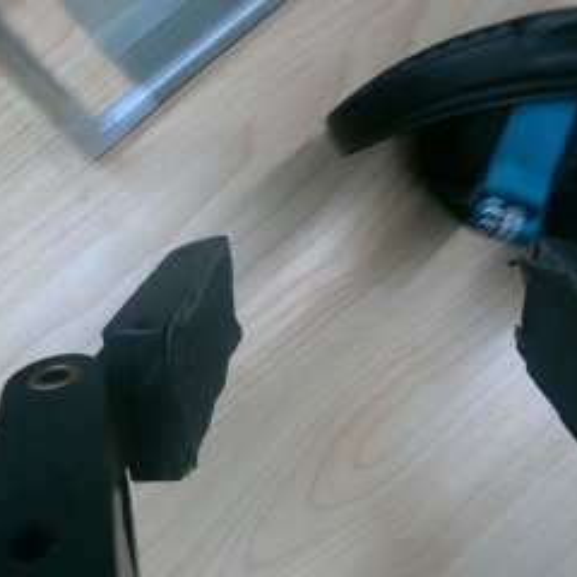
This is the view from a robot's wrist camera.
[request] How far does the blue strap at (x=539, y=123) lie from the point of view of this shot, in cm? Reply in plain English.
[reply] Seen from the camera, the blue strap at (x=539, y=123) lies at a depth of 13.8 centimeters.
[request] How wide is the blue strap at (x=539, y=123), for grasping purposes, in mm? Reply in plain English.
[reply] The span of the blue strap at (x=539, y=123) from edge to edge is 16 millimeters.
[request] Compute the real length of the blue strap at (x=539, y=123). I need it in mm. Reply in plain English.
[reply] The real-world length of the blue strap at (x=539, y=123) comes to approximately 38 millimeters.
